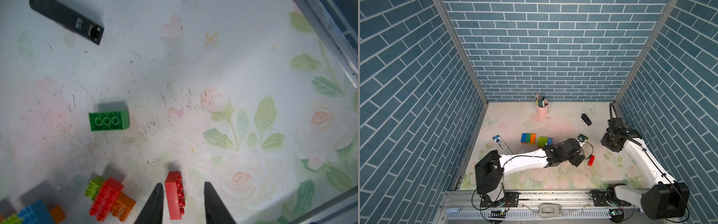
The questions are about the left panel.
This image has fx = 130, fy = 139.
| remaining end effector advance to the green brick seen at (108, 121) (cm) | 13.9 |
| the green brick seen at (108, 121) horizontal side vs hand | left |
